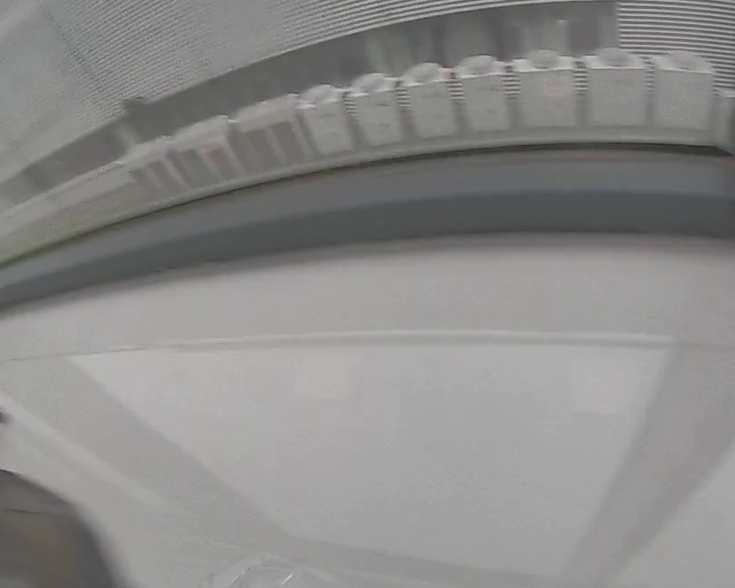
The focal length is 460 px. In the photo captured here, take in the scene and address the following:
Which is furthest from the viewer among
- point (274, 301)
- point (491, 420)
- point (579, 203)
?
point (274, 301)

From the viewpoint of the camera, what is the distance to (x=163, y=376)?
0.51m

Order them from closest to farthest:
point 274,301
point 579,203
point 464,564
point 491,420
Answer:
1. point 464,564
2. point 491,420
3. point 579,203
4. point 274,301

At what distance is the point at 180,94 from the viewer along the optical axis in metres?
0.52

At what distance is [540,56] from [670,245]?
20.8 centimetres

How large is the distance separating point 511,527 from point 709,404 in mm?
186

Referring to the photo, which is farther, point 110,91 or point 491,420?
point 110,91

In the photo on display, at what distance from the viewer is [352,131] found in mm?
525

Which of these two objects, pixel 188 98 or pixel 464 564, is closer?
pixel 464 564

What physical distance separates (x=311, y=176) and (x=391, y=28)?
201 millimetres

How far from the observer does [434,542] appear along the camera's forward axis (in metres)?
0.30

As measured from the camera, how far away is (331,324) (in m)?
0.48

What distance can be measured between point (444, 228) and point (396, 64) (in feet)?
0.54

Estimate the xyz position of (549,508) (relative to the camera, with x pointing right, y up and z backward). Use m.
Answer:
(0.133, -0.141, -0.296)

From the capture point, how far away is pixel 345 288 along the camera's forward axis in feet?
1.69

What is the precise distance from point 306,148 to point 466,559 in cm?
46.1

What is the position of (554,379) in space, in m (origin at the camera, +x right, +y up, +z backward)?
(0.153, -0.062, -0.369)

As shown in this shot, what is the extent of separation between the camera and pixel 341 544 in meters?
0.31

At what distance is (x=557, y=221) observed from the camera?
1.468 ft

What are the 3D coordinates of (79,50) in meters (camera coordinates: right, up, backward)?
(-0.311, 0.305, -0.479)

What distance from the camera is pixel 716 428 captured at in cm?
30.3

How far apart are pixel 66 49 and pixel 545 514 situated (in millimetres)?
671
